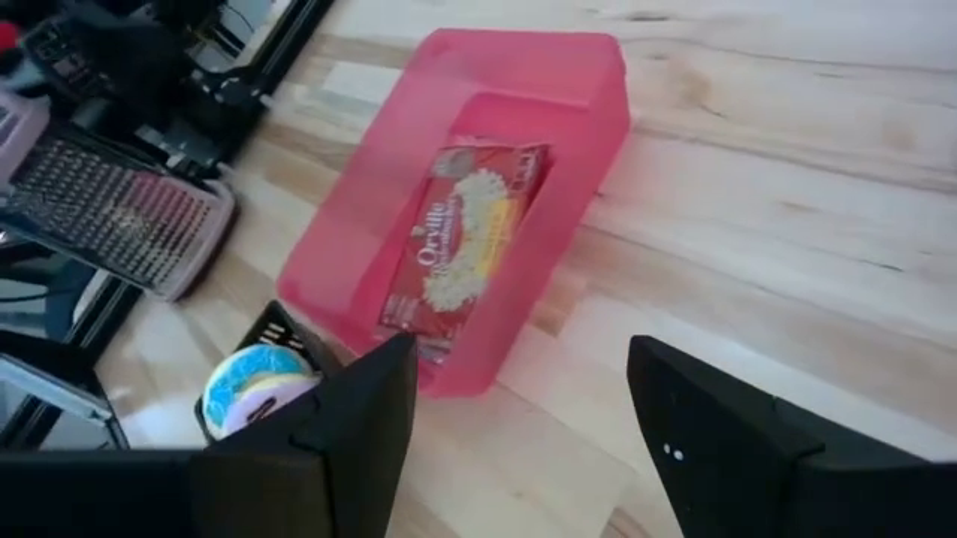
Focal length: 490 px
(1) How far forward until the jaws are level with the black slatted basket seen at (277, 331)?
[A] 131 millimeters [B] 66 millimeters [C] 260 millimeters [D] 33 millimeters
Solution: C
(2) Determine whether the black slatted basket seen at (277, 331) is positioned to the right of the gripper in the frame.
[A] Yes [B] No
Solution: B
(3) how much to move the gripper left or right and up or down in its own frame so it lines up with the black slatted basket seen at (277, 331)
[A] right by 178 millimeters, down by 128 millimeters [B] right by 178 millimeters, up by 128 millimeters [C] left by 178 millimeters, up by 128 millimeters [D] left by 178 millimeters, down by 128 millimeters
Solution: D
